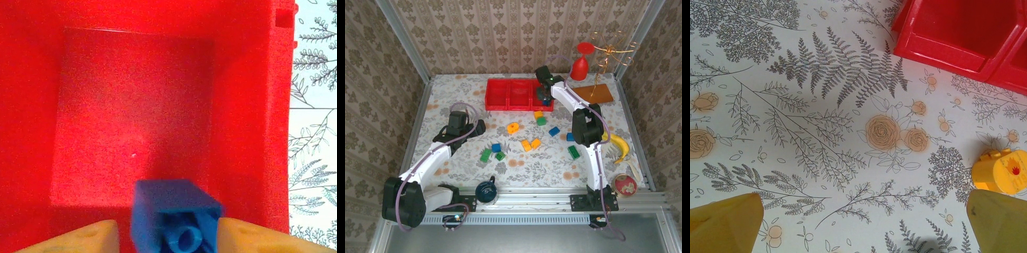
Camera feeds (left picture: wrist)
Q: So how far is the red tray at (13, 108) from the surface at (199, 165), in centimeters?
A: Approximately 11 centimeters.
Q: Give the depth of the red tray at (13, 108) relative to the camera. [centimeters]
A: Approximately 11 centimeters.
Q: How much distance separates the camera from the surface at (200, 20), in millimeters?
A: Approximately 146 millimeters.
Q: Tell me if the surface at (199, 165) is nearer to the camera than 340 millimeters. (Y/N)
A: Y.
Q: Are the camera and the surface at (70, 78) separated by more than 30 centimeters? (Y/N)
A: N.
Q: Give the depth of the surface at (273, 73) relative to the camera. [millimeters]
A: Approximately 93 millimeters.
